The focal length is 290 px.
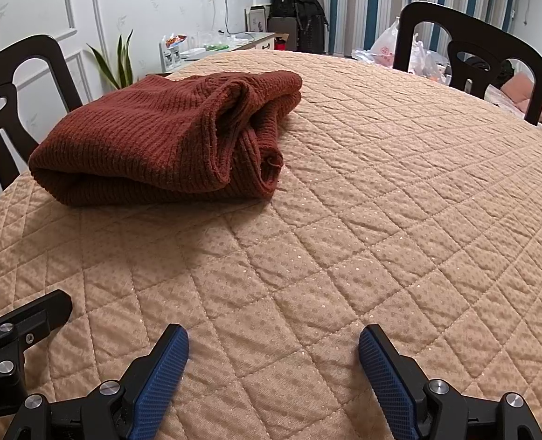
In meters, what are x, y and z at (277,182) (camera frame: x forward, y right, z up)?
(0.192, 0.004, 0.026)

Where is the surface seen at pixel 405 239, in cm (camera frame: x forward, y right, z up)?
(15.7, 7.9, -1.0)

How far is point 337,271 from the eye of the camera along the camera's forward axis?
14.1 cm

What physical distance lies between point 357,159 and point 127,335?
19.5 cm

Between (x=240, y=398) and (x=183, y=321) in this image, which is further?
(x=183, y=321)

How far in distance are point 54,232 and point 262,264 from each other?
15.2cm

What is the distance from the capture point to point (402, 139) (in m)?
0.246

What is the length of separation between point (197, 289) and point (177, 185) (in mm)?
54

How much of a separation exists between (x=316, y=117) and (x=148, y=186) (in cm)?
17.5

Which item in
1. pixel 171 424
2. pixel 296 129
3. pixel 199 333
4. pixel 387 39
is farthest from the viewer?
pixel 387 39

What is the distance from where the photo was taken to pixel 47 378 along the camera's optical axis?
0.312 ft

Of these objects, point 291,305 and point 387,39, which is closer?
point 291,305

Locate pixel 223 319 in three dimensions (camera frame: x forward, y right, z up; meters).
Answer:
(0.123, -0.022, -0.044)

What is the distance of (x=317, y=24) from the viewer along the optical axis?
10.062 feet

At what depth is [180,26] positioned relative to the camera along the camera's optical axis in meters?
1.660

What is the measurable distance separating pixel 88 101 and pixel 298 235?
1584mm

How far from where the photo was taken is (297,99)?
254mm

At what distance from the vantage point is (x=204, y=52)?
177.3 cm

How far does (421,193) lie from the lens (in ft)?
0.616

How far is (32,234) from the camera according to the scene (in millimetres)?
162

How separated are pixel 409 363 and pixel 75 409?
0.353 feet

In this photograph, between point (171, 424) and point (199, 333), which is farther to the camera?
point (199, 333)

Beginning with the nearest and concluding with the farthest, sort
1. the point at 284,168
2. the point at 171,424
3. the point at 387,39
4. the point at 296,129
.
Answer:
the point at 171,424 < the point at 284,168 < the point at 296,129 < the point at 387,39
